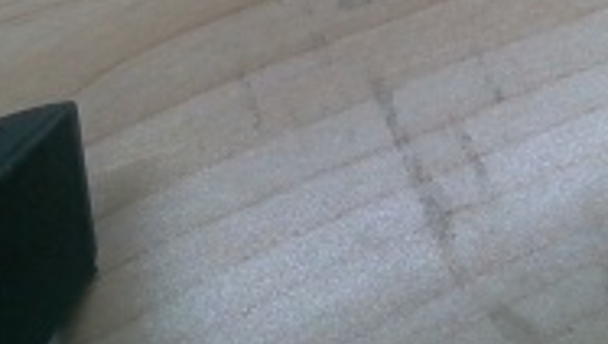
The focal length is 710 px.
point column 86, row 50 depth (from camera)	11.5 cm
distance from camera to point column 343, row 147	10.7 cm
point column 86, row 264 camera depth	9.5 cm
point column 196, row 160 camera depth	10.7 cm
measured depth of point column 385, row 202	10.3 cm
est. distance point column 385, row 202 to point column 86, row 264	4.1 cm
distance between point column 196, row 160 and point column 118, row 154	1.2 cm
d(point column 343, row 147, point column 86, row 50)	4.5 cm
